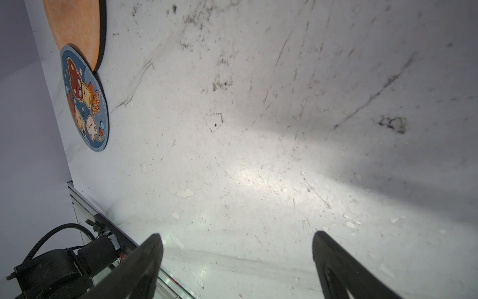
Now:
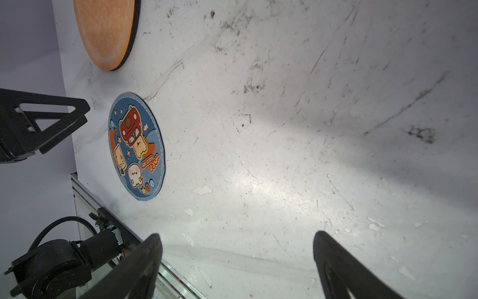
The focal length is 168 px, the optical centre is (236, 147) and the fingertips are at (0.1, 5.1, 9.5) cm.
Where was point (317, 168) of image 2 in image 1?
[291, 166]
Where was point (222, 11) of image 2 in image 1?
[183, 4]
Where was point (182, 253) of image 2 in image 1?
[173, 256]
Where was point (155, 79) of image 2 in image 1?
[129, 82]
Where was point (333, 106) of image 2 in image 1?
[301, 99]
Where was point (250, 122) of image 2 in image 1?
[222, 121]
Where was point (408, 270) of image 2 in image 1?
[388, 267]
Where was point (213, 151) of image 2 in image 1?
[191, 153]
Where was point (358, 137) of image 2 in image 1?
[328, 131]
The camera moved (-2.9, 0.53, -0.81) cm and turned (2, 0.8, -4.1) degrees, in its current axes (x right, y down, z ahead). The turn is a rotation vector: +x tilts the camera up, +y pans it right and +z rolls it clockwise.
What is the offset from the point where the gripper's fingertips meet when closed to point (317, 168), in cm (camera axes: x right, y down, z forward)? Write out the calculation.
In image 1: (291, 166)
Lens distortion: small
Without the rotation = (291, 166) rotated by (-2, -0.8, 4.1) degrees = (287, 176)
Disparity in x = 287 - 317 = -30 px
Pixels from centre = 287 - 236 = 51 px
Depth = (focal length * move right - pixels from centre * move ahead) / disparity = (168 * (-2.9) - 51 * (-0.81)) / (-30) = (-487.2 - (-41.31)) / (-30) = -445.89 / (-30) = 14.9 cm
Right of the camera = (x - centre x) * depth / focal length = (317 - 236) * 14.9 / 168 = 7.2 cm
Down from the camera = (y - centre y) * depth / focal length = (168 - 147) * 14.9 / 168 = 1.9 cm
From the fingertips = (right, down, depth) - fingertips = (7.2, 1.9, 14.9) - (0.1, 5.1, 9.5) = (7.1, -3.2, 5.4) cm
Is that point where the fingertips would close? no
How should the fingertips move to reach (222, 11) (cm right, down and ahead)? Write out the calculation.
In image 1: (183, 4)
Lens distortion: small
Without the rotation = (183, 4) rotated by (-2, -0.8, 4.1) degrees = (192, 10)
Disparity in x = 192 - 222 = -30 px
Pixels from centre = 192 - 236 = -44 px
Depth = (focal length * move right - pixels from centre * move ahead) / disparity = (168 * (-2.9) - (-44) * (-0.81)) / (-30) = (-487.2 - 35.64) / (-30) = -522.84 / (-30) = 17.4 cm
Right of the camera ~ -1.4 cm
Down from the camera ~ -13.2 cm
From the fingertips = (right, down, depth) - fingertips = (-1.4, -13.2, 17.4) - (0.1, 5.1, 9.5) = (-1.5, -18.3, 7.9) cm
Is that point where the fingertips would close? no
